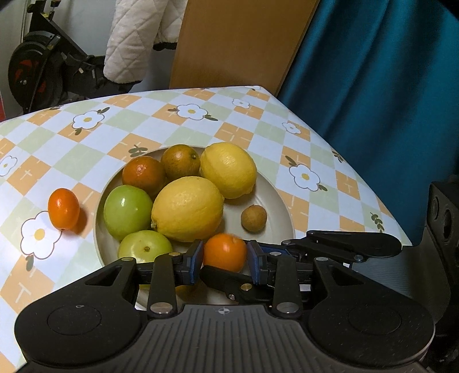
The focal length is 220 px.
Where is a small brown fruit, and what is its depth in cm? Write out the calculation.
Position in the image: (254, 218)
Endpoints: (254, 204), (254, 233)
Size in pixels = 233 - 204 = 29 px
Actual size: about 2.9 cm
Distance from the camera = focal length * actual size / size in pixels = 220 * 2.9 / 29 = 22.0 cm
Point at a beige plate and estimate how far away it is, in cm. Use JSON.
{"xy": [272, 210], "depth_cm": 24.0}
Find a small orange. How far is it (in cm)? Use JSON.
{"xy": [225, 252], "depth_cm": 15.5}
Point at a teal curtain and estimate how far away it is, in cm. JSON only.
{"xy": [373, 72], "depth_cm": 35.5}
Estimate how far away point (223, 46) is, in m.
0.465
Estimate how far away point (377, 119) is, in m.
0.384
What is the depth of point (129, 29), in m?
0.469
